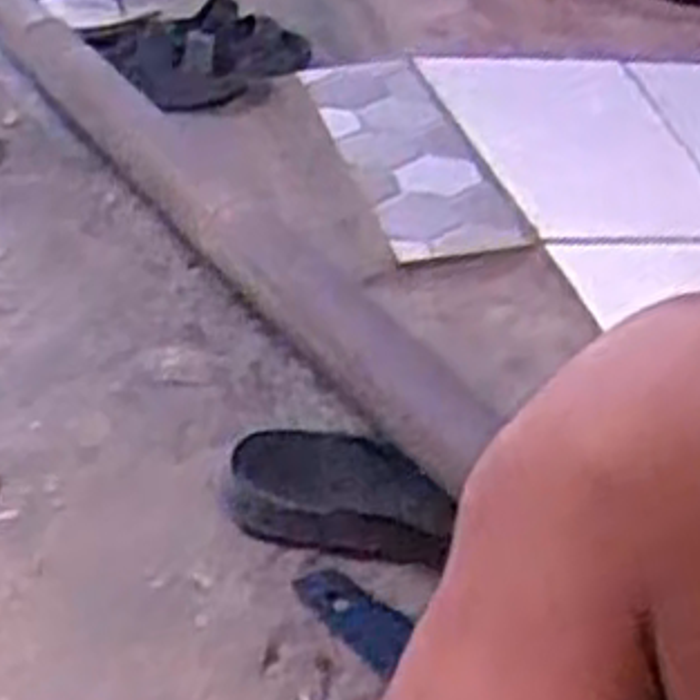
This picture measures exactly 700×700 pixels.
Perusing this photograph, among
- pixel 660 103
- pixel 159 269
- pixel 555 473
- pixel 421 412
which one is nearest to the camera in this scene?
pixel 555 473

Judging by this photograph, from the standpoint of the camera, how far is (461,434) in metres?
1.081

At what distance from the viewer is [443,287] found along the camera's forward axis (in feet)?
4.120

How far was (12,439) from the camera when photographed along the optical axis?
3.491 ft

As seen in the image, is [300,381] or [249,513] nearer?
[249,513]

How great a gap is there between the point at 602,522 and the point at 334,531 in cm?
55.7

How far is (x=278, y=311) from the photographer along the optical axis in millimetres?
1192

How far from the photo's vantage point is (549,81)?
5.161 feet

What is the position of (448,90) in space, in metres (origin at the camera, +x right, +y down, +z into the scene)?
(0.098, -0.261, 1.530)

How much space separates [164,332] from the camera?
1199 mm

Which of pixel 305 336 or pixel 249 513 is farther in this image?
pixel 305 336

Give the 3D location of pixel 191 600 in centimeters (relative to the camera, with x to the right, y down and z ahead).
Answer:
(-9.8, 15.4, 93.8)

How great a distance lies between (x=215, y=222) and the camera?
120.0 cm

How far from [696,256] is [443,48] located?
1.321 ft

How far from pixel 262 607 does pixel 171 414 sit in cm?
21.9

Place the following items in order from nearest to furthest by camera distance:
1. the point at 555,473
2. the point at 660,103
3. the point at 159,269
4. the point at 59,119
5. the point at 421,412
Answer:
the point at 555,473 < the point at 421,412 < the point at 159,269 < the point at 59,119 < the point at 660,103

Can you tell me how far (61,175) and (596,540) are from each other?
3.186 feet

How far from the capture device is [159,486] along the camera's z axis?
1.056 m

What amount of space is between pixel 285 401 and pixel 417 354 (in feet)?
0.436

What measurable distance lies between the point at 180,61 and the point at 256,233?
0.362m

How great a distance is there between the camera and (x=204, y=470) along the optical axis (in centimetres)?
106.8

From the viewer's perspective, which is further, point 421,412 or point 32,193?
point 32,193

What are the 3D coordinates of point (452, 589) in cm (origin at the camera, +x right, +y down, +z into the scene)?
(3.1, 7.4, 47.7)
